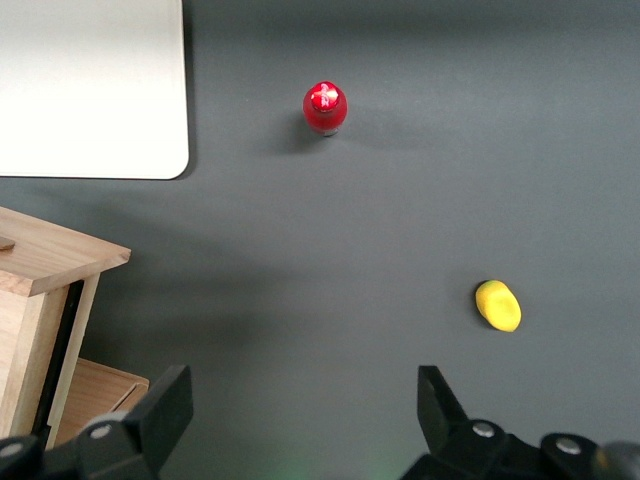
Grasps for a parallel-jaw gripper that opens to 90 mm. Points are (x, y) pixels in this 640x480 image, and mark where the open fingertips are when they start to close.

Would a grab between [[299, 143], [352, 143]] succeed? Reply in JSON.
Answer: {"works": false, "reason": "misses"}

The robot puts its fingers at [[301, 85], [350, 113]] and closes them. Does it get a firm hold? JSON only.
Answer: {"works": true}

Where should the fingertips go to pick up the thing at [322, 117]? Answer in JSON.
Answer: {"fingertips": [[298, 106], [352, 106]]}

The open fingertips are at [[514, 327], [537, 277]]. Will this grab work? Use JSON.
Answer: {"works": false, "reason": "slips"}

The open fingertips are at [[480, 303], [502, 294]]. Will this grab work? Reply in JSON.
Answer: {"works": false, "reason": "too_narrow"}

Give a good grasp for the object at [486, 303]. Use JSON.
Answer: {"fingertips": [[466, 310], [521, 297]]}

